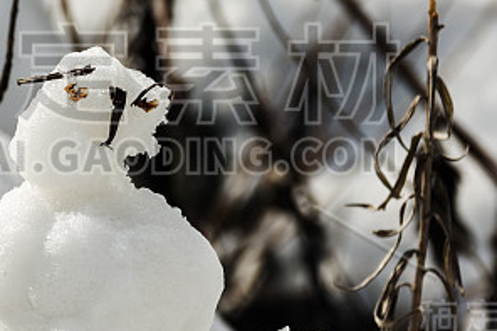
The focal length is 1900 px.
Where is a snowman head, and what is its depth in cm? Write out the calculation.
Position in the image: (88, 125)
Edge pixels: (24, 178), (146, 76)
Size in the image = sqrt((146 - 24)**2 + (178 - 76)**2) = 159 px
Real size ~ 5.9 cm
Depth = focal length * real size / size in the image = 1900 * 5.9 / 159 = 70.5 cm
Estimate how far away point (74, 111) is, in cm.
70.0
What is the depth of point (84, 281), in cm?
69.7
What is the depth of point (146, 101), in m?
0.708
